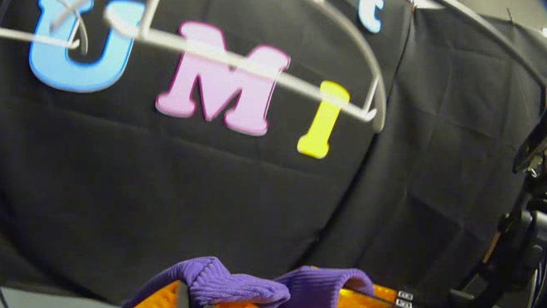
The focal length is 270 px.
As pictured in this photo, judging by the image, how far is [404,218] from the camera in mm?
1099

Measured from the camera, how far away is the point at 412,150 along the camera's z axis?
1.139 meters

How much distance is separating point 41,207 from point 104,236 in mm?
250

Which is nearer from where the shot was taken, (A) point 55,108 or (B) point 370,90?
(A) point 55,108

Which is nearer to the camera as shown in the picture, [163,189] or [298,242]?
[163,189]

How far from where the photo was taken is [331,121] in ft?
3.252

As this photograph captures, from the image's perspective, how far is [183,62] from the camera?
646 mm

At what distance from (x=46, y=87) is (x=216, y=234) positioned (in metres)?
0.811

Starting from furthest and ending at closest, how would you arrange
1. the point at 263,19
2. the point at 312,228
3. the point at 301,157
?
1. the point at 312,228
2. the point at 301,157
3. the point at 263,19

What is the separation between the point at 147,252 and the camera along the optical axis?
839 millimetres

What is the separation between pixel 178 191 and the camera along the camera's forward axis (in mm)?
792

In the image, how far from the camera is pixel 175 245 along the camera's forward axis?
34.57 inches

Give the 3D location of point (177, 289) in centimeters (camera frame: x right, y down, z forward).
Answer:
(-4.1, 7.4, 10.5)

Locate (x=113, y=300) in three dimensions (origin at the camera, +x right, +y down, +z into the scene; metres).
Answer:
(-0.659, 0.773, 0.862)

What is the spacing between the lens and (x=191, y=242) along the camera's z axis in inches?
35.66

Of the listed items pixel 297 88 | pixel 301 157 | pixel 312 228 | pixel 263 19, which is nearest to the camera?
pixel 263 19

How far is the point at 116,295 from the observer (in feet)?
2.821

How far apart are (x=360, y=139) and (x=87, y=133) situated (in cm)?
102.3

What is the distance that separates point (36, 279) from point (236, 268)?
900 millimetres

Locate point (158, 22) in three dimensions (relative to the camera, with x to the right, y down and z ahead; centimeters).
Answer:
(-27.7, -40.6, 57.7)

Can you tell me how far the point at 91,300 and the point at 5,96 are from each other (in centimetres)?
98.2

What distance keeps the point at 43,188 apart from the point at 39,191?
2.3 cm

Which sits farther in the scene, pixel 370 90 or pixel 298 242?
pixel 298 242
